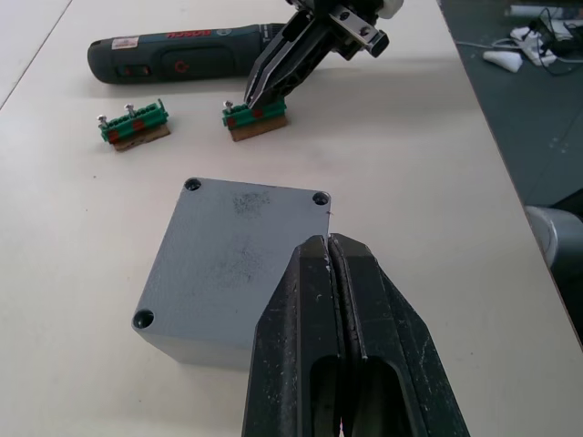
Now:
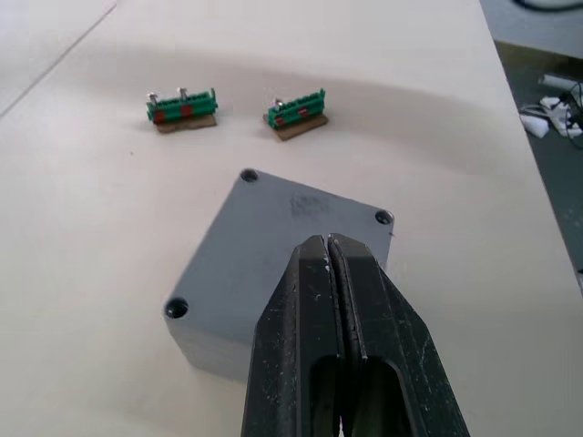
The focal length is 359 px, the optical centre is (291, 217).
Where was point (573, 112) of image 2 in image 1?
[544, 39]
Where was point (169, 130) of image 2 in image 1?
[126, 147]
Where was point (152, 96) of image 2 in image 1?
[101, 119]
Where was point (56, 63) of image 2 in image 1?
[5, 100]
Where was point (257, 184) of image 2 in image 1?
[201, 191]
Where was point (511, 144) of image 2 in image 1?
[457, 97]
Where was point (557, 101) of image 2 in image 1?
[527, 31]
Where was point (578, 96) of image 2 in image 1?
[548, 20]
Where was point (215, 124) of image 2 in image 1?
[169, 133]
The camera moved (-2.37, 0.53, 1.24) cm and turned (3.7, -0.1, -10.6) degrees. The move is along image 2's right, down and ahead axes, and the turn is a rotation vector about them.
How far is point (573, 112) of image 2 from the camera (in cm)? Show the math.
Match in image 1: (544, 39)
Lens distortion: too large to triangulate
Estimated depth: about 133.2 cm
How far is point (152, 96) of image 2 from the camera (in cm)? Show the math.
Match in image 1: (101, 119)
Lens distortion: small
With the camera's turn undone = (101, 119) rotated by (-3.7, 0.1, 10.6) degrees = (124, 111)
Shift in x = 124 - 152 = -28 px
Pixels from centre = 124 - 291 = -167 px
Depth = (focal length * move right - pixels from centre * move ahead) / shift = (359 * (-2.37) - (-167) * 1.24) / (-28) = (-850.83 - (-207.08)) / (-28) = -643.75 / (-28) = 23.0 cm
